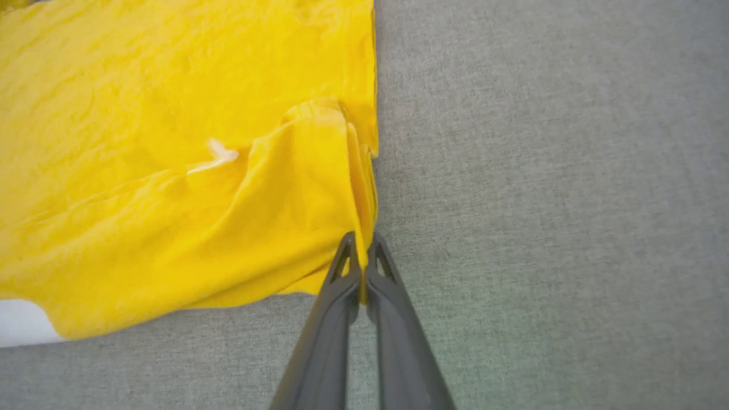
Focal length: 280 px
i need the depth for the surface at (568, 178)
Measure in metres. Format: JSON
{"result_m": 0.122}
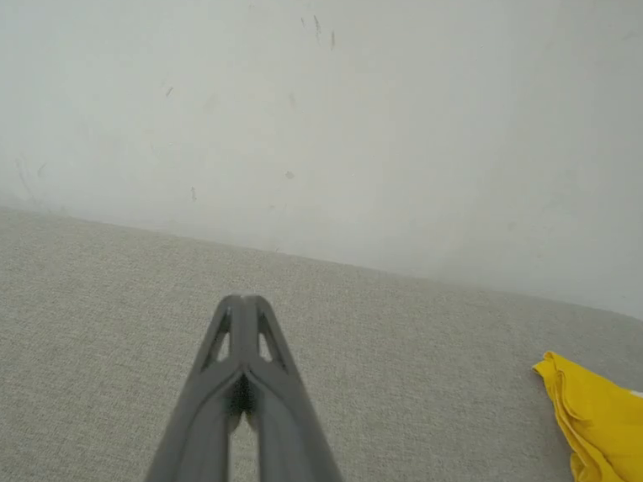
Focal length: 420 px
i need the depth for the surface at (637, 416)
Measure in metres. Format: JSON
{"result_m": 0.281}
